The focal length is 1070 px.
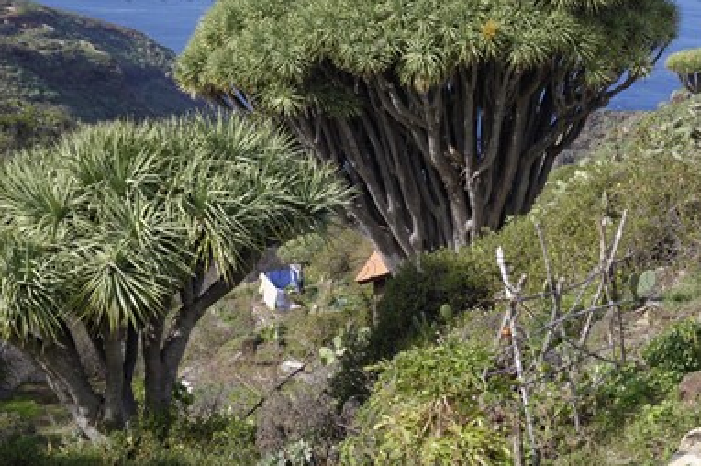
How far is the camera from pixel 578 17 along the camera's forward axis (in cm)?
1191

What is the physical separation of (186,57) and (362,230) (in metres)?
3.12

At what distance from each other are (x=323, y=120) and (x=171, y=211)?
15.6 feet

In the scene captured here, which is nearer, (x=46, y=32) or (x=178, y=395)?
(x=178, y=395)

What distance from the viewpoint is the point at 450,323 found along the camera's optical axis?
9.23 metres

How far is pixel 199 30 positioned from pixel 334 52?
2302 mm

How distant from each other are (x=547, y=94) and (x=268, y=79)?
3457 millimetres

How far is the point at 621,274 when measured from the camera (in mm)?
8755

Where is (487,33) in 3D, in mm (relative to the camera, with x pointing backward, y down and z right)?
(-11208, -2097, 1439)

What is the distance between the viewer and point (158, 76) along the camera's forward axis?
206ft

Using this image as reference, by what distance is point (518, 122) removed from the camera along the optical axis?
12.6 m

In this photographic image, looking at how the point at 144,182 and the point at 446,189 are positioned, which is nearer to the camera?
the point at 144,182

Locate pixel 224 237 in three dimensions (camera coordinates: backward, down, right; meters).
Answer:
(-8.20, 0.04, -0.97)

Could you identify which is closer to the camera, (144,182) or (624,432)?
(624,432)

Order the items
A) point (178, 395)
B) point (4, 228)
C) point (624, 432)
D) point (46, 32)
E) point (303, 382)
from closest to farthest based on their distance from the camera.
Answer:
point (624, 432), point (4, 228), point (178, 395), point (303, 382), point (46, 32)

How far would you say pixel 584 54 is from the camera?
1170 cm

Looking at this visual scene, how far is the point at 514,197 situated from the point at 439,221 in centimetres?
97

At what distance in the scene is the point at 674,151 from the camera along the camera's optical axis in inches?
469

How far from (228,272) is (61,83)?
4558cm

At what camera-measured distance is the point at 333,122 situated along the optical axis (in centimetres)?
1293

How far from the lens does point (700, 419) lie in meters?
5.71

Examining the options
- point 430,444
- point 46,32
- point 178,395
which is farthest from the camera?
point 46,32

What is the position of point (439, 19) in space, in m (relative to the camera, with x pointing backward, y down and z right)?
(-11.33, -2.28, 0.95)
